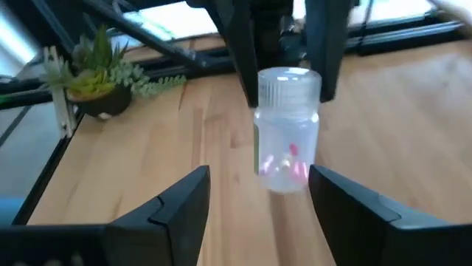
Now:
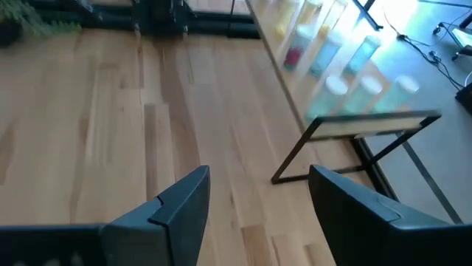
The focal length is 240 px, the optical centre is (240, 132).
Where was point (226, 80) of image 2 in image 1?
[378, 118]
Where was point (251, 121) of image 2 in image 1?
[450, 185]
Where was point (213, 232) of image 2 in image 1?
out of view
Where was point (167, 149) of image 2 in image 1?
[311, 247]
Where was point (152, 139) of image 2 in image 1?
[283, 227]
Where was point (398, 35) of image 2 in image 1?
out of view
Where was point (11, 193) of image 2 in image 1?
out of view
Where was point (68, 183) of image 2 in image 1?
out of view
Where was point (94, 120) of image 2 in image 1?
hidden
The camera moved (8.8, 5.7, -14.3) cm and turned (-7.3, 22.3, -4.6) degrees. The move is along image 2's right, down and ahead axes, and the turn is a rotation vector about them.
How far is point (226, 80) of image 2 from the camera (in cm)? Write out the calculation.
Match in image 1: (378, 118)
Lens distortion: small
Corrected for the turn = (378, 118) rotated by (7.3, -22.3, 4.6) degrees = (275, 97)
Disparity in x = 275 - 226 = 49 px
Pixels from centre = 275 - 240 = 35 px
Depth = (focal length * move right - pixels from centre * move ahead) / disparity = (240 * 8.8 - 35 * (-14.3)) / 49 = (2112 - (-500.5)) / 49 = 2612.5 / 49 = 53.3 cm
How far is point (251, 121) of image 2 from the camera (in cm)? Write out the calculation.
Match in image 1: (450, 185)
Lens distortion: small
Corrected for the turn = (450, 185) rotated by (7.3, -22.3, 4.6) degrees = (317, 156)
Disparity in x = 317 - 251 = 66 px
Pixels from centre = 317 - 240 = 77 px
Depth = (focal length * move right - pixels from centre * move ahead) / disparity = (240 * 8.8 - 77 * (-14.3)) / 66 = (2112 - (-1101.1)) / 66 = 3213.1 / 66 = 48.7 cm
